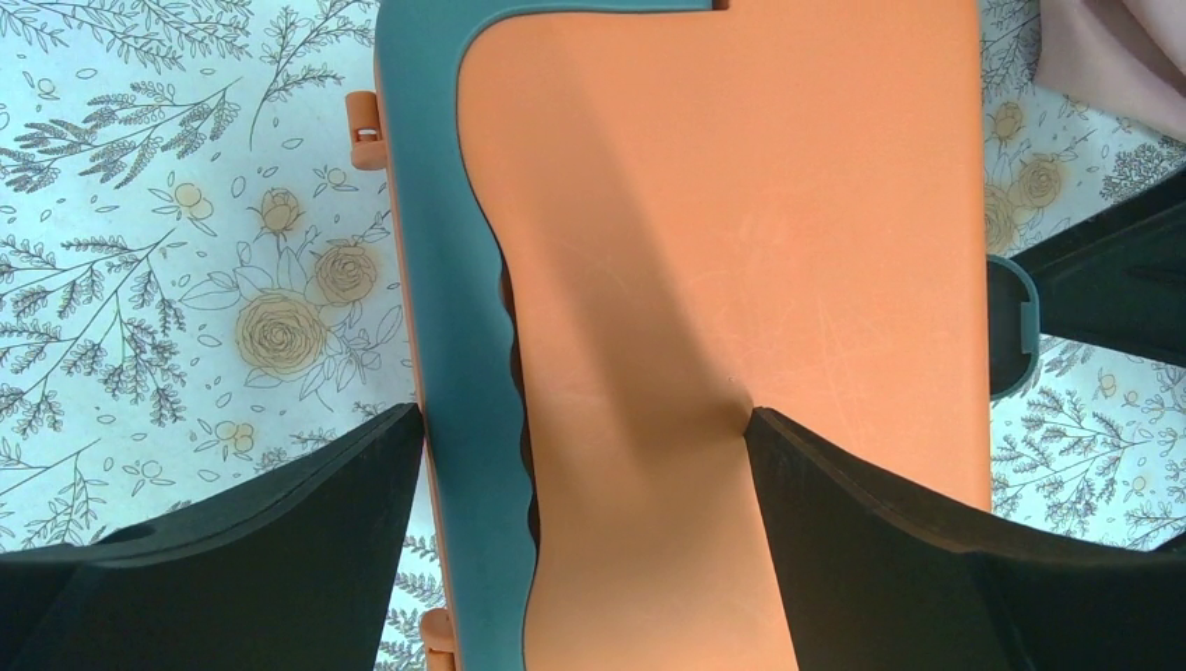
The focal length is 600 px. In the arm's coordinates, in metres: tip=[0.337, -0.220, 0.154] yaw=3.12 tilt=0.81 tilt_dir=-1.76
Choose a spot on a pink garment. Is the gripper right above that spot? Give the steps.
Pink garment: pixel (1113, 41)
Going straight down, the gripper lands at: (587, 417)
Error right in the image ≈ 0.303 m
Error up in the image ≈ 0.166 m
Image right, in the arm's axes = (cos(yaw), sin(yaw)) = (cos(3.12), sin(3.12)) = (-1.000, 0.022)
Image up, in the arm's axes = (-sin(yaw), cos(yaw)) = (-0.022, -1.000)
Move = error right * image right + error up * image up = 0.303 * (-1.000, 0.022) + 0.166 * (-0.022, -1.000) = (-0.307, -0.159) m
New position = tip + move = (0.337, -0.220) + (-0.307, -0.159) = (0.030, -0.379) m
Length of the move = sqrt((-0.307)^2 + (-0.159)^2) = 0.346 m
Lined up (within 0.02 m)? 0.346 >= 0.02, so no
